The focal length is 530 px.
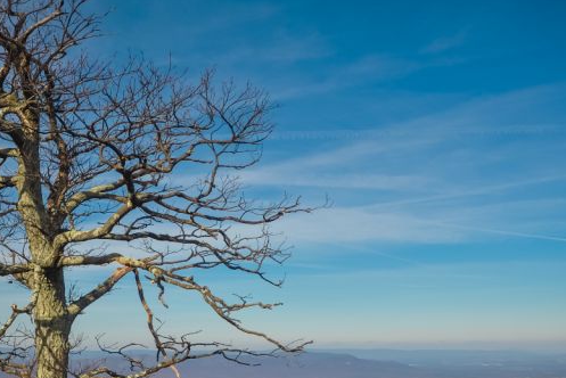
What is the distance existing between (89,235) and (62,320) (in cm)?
112

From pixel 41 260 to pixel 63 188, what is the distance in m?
0.95

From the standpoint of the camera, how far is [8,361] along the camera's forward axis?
5795mm

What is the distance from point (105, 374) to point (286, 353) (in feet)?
7.21

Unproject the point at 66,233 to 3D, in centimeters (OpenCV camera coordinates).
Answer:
(-273, 56, 628)

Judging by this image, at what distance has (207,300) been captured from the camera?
19.2 feet

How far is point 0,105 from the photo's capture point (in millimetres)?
5722

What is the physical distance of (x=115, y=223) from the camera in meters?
6.41

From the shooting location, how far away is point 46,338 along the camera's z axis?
5963 millimetres

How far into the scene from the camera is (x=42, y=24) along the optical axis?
5693 millimetres

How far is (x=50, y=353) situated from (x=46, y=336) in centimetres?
24

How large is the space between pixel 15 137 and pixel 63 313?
2.26 metres

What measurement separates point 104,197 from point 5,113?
1642mm

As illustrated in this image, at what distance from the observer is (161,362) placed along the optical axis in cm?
572

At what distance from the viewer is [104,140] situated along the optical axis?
218 inches

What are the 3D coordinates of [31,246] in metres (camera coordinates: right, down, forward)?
(-3.19, 0.72, 6.23)

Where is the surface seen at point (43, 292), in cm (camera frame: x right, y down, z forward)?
(-299, 129, 613)

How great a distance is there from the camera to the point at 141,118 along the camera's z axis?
626 centimetres
